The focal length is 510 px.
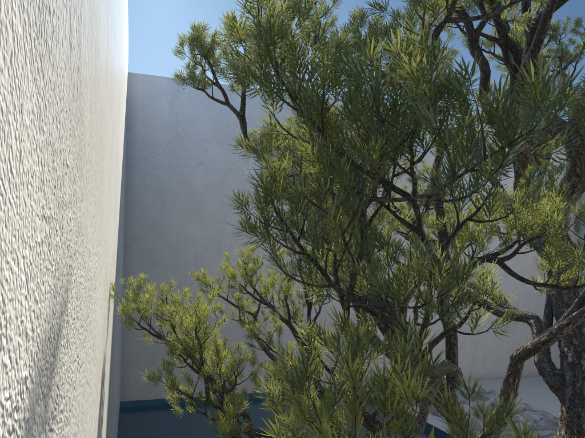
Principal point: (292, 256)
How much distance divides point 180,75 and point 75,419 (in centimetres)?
118

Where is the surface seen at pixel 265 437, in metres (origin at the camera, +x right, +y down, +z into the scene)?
(-0.09, 0.59, 1.65)

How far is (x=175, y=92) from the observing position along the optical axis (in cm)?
437

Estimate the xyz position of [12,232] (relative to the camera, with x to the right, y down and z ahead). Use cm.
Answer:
(-17, -1, 30)

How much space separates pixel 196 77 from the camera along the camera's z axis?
1766 mm

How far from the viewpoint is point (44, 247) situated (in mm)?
410

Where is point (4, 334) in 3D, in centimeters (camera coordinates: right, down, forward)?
(-16, 4, 28)

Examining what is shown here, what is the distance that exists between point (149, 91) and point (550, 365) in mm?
3713

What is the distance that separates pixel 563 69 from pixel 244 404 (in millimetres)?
2167

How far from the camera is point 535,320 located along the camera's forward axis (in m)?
2.07

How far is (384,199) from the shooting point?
0.60 m

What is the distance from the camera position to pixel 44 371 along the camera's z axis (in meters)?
0.42

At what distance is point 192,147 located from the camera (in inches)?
173

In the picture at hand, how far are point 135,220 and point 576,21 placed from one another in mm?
3340

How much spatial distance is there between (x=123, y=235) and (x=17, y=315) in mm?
3627

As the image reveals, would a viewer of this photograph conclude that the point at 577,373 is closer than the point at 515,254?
No

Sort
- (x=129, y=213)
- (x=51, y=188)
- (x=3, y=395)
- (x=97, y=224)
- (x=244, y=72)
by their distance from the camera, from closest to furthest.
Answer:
1. (x=3, y=395)
2. (x=51, y=188)
3. (x=244, y=72)
4. (x=97, y=224)
5. (x=129, y=213)

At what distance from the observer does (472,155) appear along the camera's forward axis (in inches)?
21.5

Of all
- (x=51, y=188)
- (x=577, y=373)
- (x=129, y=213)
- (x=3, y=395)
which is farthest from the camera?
(x=129, y=213)

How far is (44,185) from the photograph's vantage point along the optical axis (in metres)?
0.40

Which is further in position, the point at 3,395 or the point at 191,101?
the point at 191,101

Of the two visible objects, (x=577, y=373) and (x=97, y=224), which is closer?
(x=97, y=224)

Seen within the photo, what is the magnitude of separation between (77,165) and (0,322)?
0.41 metres
